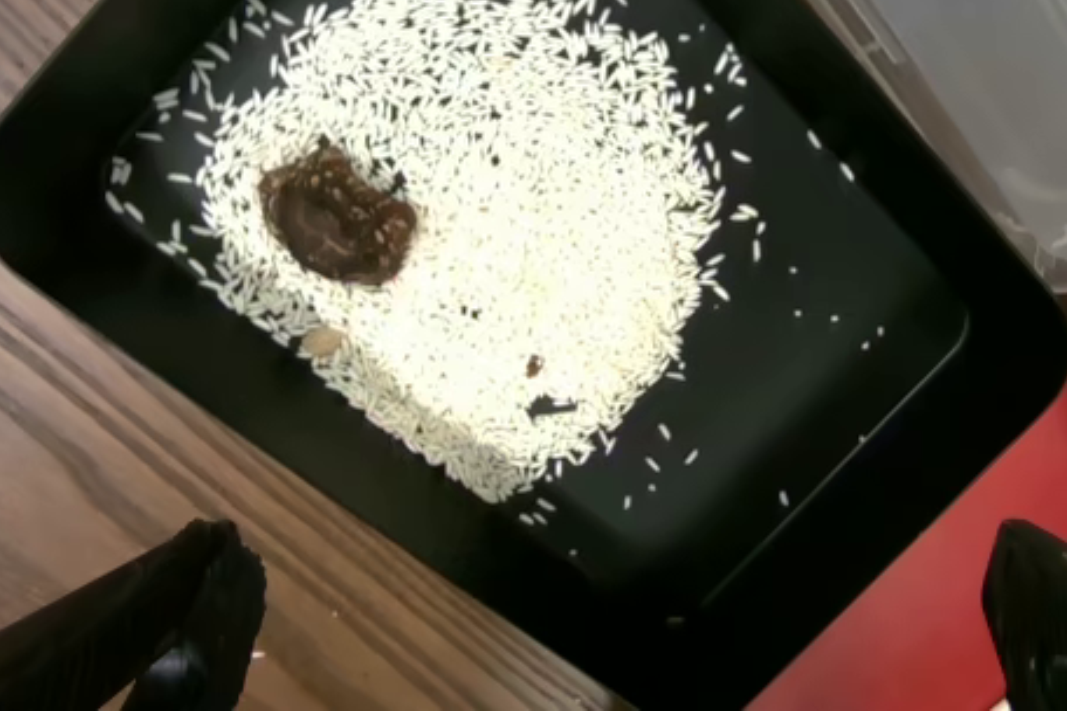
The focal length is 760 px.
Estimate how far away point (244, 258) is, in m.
0.228
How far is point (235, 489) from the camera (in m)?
0.248
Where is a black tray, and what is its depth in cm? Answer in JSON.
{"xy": [682, 590], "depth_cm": 28.2}
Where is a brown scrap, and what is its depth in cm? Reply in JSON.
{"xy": [345, 223], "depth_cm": 20.9}
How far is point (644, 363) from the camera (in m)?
0.256
